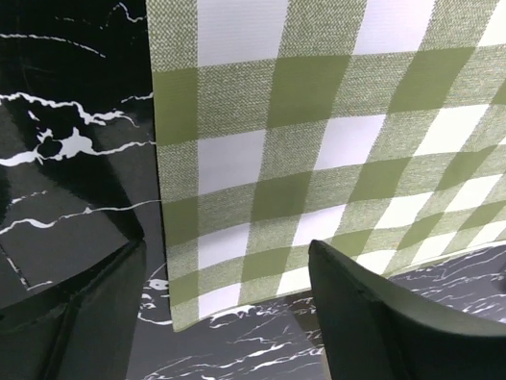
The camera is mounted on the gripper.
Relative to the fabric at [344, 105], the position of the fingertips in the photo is lower.
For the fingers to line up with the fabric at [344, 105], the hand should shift 1.6 inches to the right.
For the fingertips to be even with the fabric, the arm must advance 0.9 inches.
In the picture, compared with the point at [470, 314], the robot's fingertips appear higher.
